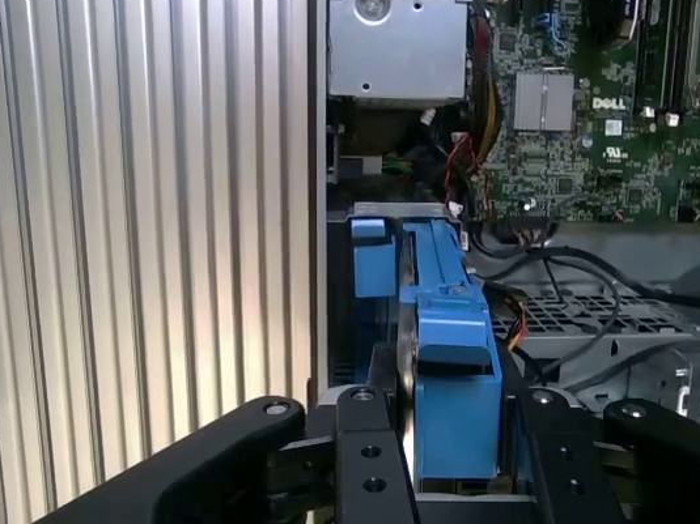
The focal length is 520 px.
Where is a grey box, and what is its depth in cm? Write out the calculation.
Position in the image: (543, 96)
Opposite edges: (514, 101), (572, 101)
Size in pixels = 572 - 514 = 58 px
Physical size ~ 4.4 cm
Depth = focal length * physical size / size in pixels = 520 * 4.4 / 58 = 39.4 cm
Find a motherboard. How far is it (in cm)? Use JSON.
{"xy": [674, 111], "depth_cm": 38.6}
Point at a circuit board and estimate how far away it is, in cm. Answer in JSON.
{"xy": [648, 170], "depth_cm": 40.7}
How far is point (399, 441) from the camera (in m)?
0.099
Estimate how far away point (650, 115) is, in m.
0.380
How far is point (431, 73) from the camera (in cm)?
23.9
